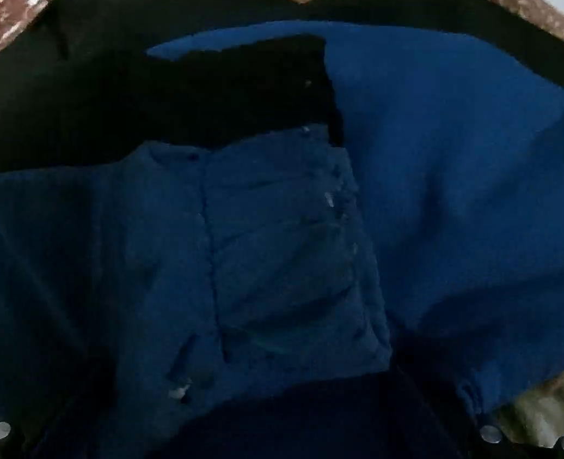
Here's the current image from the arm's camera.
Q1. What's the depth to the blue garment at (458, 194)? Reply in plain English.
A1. I'd say 10.8 cm.

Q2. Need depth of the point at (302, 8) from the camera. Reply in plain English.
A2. 16.3 cm or so.

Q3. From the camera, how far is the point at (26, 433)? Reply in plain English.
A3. Approximately 5.4 cm.

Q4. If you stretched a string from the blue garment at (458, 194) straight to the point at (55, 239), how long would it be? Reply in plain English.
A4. It comes to 14.1 cm.

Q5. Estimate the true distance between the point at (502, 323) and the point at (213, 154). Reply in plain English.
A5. Around 11.3 cm, point to point.

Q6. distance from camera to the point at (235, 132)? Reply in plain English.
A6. The depth is 10.8 cm.

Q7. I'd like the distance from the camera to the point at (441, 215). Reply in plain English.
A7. Roughly 10.7 cm from the viewpoint.

